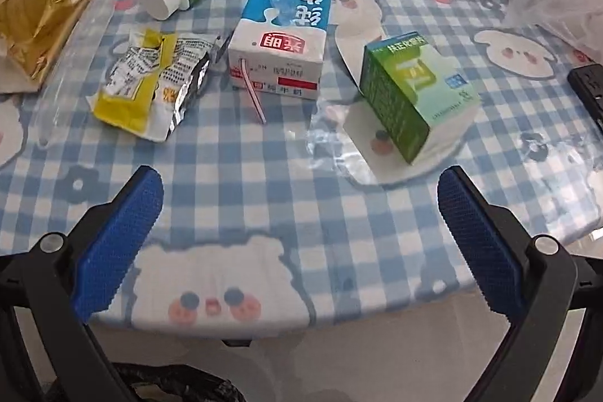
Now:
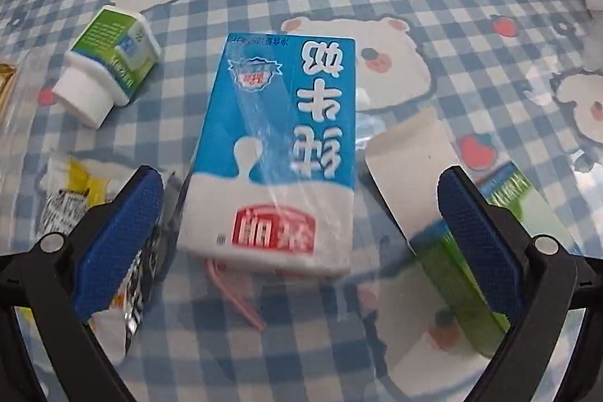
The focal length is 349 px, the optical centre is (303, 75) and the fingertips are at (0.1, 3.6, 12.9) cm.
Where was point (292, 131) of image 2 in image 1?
[296, 7]
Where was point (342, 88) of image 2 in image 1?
out of view
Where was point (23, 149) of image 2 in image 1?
[102, 32]
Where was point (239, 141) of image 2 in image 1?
[267, 9]
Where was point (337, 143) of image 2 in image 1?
[319, 13]
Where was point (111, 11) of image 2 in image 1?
out of view
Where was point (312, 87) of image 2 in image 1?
out of view
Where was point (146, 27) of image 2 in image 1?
out of view
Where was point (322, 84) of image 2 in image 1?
out of view
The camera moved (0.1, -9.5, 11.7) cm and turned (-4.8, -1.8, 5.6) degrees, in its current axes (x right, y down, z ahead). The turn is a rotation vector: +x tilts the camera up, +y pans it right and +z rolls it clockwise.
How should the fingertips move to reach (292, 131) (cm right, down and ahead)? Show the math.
Match in image 1: (296, 7)
Lens distortion: small
Without the rotation = (296, 7) rotated by (4.8, 1.8, -5.6) degrees = (299, -23)
Shift in y = -23 - 131 = -154 px
Pixels from centre = -23 - 75 = -98 px
Depth = (focal length * move down - pixels from centre * move ahead) / shift = (349 * (-9.5) - (-98) * 11.7) / (-154) = (-3315.5 - (-1146.6)) / (-154) = -2168.9 / (-154) = 14.1 cm
Right of the camera = (x - centre x) * depth / focal length = (292 - 303) * 14.1 / 349 = -0.4 cm
Down from the camera = (y - centre y) * depth / focal length = (131 - 75) * 14.1 / 349 = 2.3 cm
From the fingertips = (right, down, depth) - fingertips = (-0.4, 2.3, 14.1) - (0.1, 3.6, 12.9) = (-0.5, -1.3, 1.2) cm
Would closing now pinch that exact spot? maybe
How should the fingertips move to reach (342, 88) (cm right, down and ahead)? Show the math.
Match in image 1: out of view, so can't triangulate
Estimated depth ≈ 15.1 cm
Right of the camera = (x - centre x) * depth / focal length = (342 - 303) * 15.1 / 349 = 1.7 cm
Down from the camera = (y - centre y) * depth / focal length = (88 - 75) * 15.1 / 349 = 0.6 cm
From the fingertips = (right, down, depth) - fingertips = (1.7, 0.6, 15.1) - (0.1, 3.6, 12.9) = (1.6, -3.0, 2.2) cm
Would closing now pinch that exact spot? no
